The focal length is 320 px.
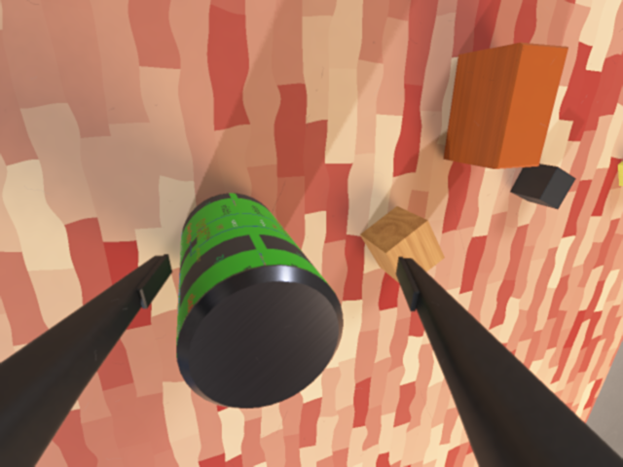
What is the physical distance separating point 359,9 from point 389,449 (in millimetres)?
447

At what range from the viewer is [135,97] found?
7.23 inches

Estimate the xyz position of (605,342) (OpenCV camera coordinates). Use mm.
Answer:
(442, 164, 485)

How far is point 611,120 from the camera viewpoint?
32.3cm

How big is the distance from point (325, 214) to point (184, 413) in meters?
0.203

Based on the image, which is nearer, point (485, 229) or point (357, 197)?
point (357, 197)

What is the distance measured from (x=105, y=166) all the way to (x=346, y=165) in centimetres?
15.6

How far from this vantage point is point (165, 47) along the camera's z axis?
18.0cm

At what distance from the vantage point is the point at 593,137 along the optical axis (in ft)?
1.060

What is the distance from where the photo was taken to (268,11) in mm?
191

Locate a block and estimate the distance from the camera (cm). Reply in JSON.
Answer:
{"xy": [503, 104], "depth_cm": 21.1}

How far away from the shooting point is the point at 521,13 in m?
0.248

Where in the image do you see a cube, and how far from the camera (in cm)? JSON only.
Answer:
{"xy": [402, 240], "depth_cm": 23.4}

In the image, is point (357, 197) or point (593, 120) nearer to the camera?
point (357, 197)

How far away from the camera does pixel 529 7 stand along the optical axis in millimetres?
249

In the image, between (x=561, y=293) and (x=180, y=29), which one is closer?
(x=180, y=29)

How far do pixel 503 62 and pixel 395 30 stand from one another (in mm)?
73

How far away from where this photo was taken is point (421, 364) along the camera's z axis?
0.354 metres

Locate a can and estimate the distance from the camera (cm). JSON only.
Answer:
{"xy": [250, 307], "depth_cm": 11.5}

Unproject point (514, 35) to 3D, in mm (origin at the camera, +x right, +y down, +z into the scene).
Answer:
(159, -155, 253)
